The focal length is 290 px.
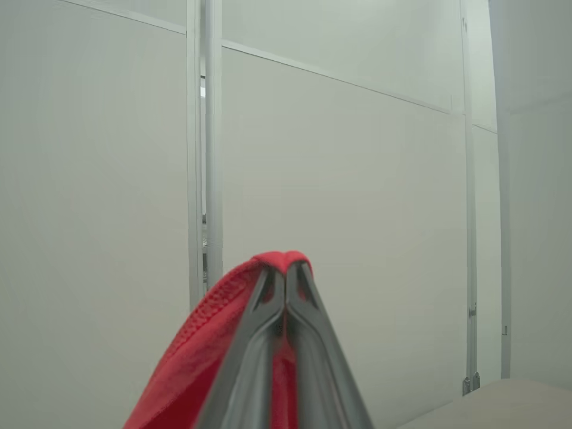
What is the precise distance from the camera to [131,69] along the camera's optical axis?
59.6 centimetres

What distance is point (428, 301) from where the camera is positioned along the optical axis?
37.81 inches

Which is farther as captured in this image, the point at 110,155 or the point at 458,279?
the point at 458,279

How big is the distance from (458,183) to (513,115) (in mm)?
287

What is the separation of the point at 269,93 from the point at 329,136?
193 millimetres

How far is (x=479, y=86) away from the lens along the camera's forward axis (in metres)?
1.11

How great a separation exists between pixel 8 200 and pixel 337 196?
0.70m

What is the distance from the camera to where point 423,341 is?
939 mm

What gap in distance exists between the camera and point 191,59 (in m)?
0.65

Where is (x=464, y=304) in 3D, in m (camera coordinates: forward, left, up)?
(1.056, -0.659, -0.332)

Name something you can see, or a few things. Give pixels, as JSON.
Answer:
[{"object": "held garment", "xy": [186, 364]}]

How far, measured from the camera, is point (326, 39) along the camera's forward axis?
0.82m

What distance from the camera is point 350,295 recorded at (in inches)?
32.15

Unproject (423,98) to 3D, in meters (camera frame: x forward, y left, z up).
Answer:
(1.002, -0.457, 0.381)

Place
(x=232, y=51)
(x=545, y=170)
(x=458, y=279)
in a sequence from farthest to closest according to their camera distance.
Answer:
(x=458, y=279), (x=545, y=170), (x=232, y=51)

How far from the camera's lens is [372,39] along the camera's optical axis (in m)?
0.90

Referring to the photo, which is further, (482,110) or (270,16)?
(482,110)

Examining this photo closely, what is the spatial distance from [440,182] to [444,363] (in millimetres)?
635
